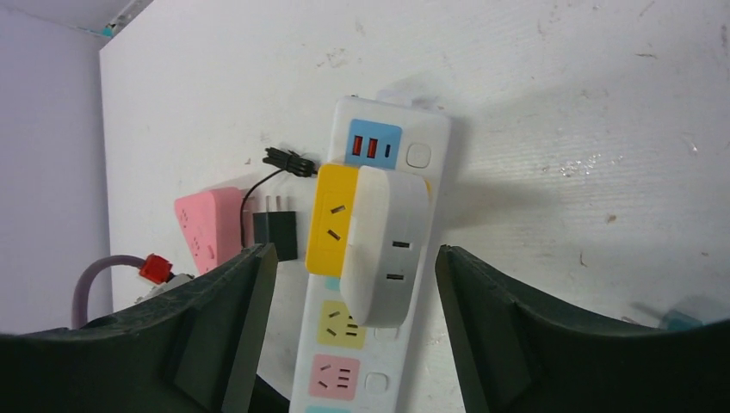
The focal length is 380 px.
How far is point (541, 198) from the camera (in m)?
0.23
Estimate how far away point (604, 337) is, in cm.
4.9
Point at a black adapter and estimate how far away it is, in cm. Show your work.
Pixel: (275, 224)
Endpoints: (254, 230), (295, 227)
Size in pixels = sqrt((295 - 254)^2 + (230 - 227)^2) = 41 px
Real size: about 3.9 cm
Distance from the camera = focal length * real size / size in pixels = 380 * 3.9 / 41 = 36.1 cm
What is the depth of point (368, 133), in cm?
24.6
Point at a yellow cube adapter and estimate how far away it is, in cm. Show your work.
Pixel: (328, 228)
Endpoints: (323, 274), (339, 164)
Size in pixels = sqrt((339 - 323)^2 + (274 - 164)^2) = 111 px
Real size: about 5.5 cm
Distance from the camera = focal length * real size / size in pixels = 380 * 5.5 / 111 = 18.8 cm
